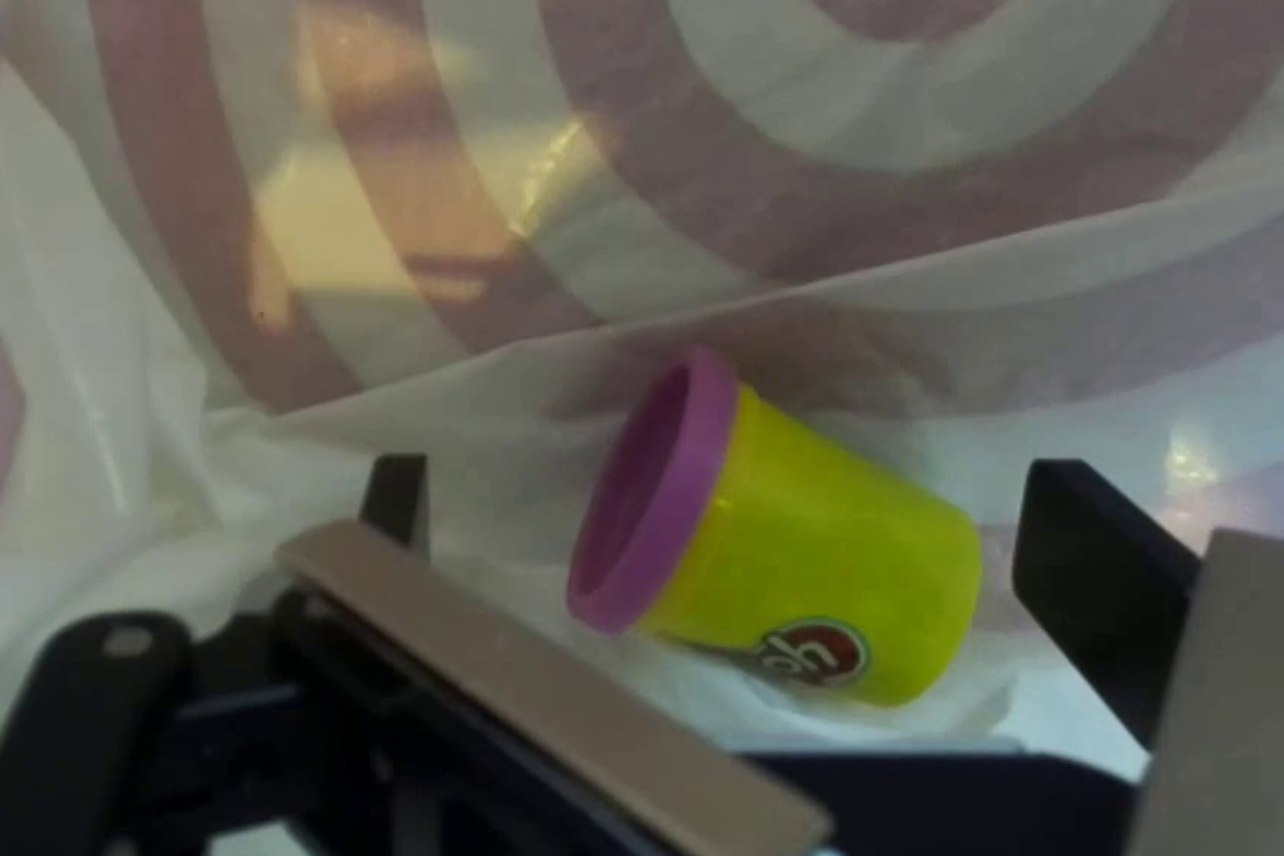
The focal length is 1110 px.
The small yellow tub is roughly 42 millimetres across.
Tip to tip, the small yellow tub measures about 66 millimetres.
